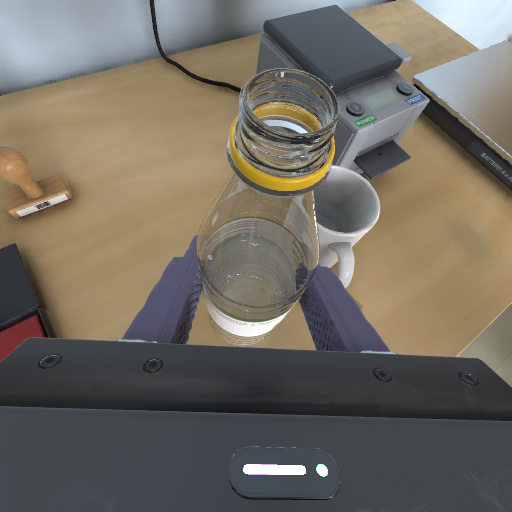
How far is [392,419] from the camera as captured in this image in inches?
2.40

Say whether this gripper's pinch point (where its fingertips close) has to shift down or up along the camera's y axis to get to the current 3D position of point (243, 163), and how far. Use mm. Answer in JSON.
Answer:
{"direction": "up", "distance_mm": 22}

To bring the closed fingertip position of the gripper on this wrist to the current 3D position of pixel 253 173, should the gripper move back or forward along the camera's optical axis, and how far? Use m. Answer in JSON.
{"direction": "back", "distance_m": 0.136}

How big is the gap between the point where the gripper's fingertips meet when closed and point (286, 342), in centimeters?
12.8

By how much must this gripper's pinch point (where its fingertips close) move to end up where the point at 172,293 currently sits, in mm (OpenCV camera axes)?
(-32, 18, -88)

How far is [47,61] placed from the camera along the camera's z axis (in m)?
0.39

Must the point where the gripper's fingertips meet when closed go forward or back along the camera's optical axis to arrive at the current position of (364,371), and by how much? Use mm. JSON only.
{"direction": "back", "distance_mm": 135}

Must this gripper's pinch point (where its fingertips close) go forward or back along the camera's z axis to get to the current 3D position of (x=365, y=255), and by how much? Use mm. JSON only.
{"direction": "forward", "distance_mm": 138}

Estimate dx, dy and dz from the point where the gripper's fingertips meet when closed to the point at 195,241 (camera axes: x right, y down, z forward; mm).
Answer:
(-36, -8, -24)

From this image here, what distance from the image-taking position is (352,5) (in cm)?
60.8

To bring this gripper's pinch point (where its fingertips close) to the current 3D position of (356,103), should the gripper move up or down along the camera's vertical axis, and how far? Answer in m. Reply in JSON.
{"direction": "up", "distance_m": 0.163}

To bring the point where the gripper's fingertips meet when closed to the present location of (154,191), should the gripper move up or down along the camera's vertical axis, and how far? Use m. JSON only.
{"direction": "up", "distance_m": 0.079}

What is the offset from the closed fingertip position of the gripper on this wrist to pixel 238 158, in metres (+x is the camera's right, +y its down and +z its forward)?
(0.000, -0.024, -0.135)

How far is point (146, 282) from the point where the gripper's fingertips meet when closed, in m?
0.15

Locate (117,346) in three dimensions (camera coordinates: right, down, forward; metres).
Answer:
(-0.036, 0.024, 0.073)

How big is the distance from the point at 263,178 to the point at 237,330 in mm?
119

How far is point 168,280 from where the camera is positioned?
5.18 inches

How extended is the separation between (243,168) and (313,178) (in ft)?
0.06

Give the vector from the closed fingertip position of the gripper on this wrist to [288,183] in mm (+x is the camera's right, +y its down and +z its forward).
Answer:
(13, -17, -136)
